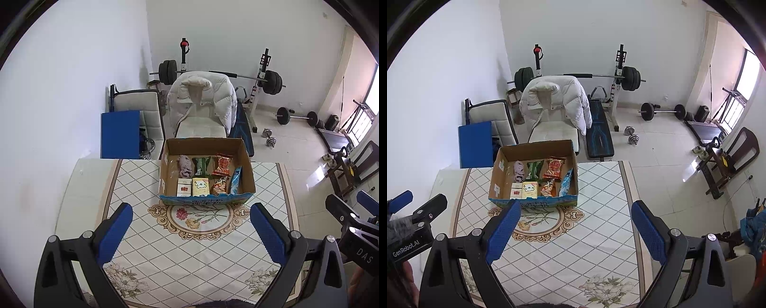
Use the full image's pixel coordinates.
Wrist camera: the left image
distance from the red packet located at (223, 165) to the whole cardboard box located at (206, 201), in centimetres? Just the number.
18.5

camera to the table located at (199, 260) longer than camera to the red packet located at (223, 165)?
no

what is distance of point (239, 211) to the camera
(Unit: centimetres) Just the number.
53.0

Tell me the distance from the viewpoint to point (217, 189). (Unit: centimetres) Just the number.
52.9

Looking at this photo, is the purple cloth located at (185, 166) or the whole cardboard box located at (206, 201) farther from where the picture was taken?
purple cloth

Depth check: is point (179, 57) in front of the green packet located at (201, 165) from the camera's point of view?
no

